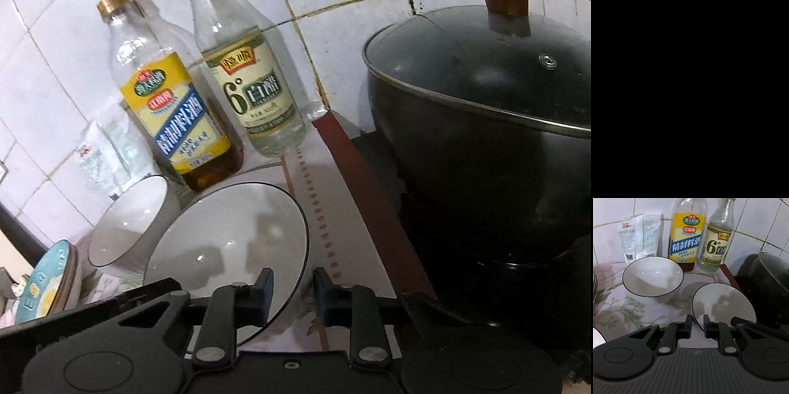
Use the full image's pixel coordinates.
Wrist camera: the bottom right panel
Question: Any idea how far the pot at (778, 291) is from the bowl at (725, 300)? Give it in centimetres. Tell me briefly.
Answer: Around 13.3 centimeters.

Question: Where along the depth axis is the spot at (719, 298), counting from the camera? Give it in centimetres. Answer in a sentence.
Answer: That's 21.8 centimeters.

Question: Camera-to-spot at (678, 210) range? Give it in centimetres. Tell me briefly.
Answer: 18.9 centimeters, roughly.

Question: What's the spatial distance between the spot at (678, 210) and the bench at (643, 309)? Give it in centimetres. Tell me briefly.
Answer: ~22.1 centimeters

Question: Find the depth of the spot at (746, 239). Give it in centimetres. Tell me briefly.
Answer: Depth: 32.2 centimeters.

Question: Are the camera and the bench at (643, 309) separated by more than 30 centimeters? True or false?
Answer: false

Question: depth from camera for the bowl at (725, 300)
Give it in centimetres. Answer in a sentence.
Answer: The depth is 21.7 centimeters.

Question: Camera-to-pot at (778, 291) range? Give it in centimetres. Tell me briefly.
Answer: Somewhere near 20.2 centimeters.

